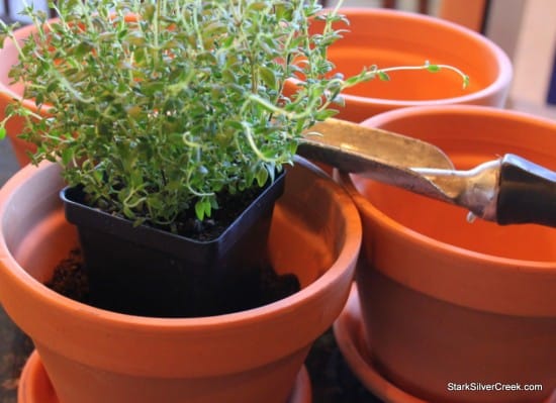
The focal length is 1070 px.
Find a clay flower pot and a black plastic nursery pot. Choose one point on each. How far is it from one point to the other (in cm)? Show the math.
Clay flower pot: pixel (414, 51), depth ≈ 86.7 cm
Black plastic nursery pot: pixel (172, 261), depth ≈ 57.2 cm
Gap across the image ≈ 22.8 cm
Depth gap = 86.7 − 57.2 = 29.5 cm
Distance = √(gap across the image² + depth gap²) = √(22.8² + 29.5²) = 37.3 cm
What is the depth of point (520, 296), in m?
0.581
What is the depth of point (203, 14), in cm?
55.1
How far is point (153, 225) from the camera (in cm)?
57.6
